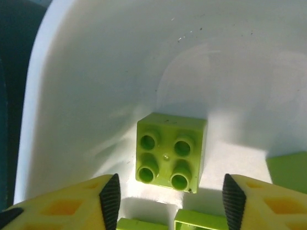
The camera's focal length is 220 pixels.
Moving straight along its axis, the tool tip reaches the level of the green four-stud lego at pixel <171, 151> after 11 mm.
